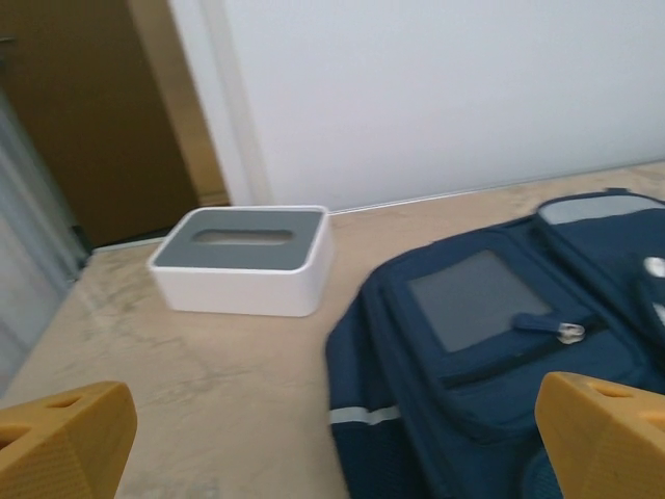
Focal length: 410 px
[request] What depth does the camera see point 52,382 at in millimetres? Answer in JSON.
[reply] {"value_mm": 384}
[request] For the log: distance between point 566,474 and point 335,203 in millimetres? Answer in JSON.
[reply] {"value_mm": 582}
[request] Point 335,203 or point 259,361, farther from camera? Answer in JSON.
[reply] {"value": "point 335,203"}
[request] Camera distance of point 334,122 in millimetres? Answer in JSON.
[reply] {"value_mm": 574}
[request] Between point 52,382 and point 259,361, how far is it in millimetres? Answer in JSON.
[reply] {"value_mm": 201}
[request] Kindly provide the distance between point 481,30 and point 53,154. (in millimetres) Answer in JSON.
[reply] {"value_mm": 1776}
